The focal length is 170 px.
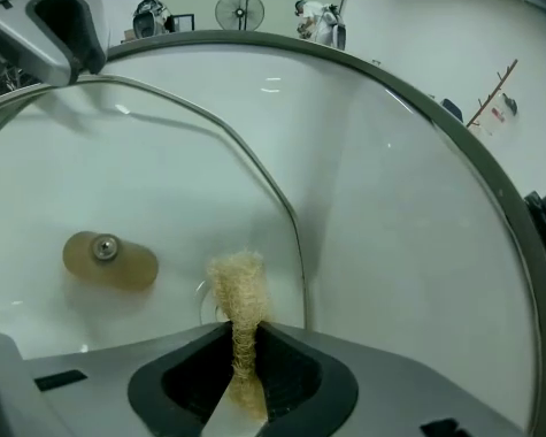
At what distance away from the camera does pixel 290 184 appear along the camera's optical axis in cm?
19.0

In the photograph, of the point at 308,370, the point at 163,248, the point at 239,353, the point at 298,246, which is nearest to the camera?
the point at 308,370

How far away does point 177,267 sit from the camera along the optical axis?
5.16 inches

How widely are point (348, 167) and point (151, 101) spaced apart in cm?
20.7

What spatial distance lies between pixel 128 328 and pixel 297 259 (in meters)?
0.159

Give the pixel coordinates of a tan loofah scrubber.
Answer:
(238,284)

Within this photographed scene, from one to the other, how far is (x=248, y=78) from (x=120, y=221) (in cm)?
18.7

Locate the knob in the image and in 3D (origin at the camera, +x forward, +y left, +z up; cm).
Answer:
(107, 258), at (7.5, 9.9, -2.2)

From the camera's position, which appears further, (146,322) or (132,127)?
(132,127)

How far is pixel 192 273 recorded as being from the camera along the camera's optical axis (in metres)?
0.135

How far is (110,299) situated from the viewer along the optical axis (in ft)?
0.297

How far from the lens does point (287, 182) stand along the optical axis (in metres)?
0.190

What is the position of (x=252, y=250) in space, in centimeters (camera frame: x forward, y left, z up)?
(15.8, 1.9, -2.9)

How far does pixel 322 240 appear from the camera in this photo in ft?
0.487

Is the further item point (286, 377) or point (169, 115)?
point (169, 115)

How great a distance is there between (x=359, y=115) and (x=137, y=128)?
8.47 inches

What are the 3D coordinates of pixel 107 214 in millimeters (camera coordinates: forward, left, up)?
(114, 145, 8)

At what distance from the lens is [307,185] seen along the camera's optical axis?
18.0cm

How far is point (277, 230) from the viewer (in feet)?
0.569
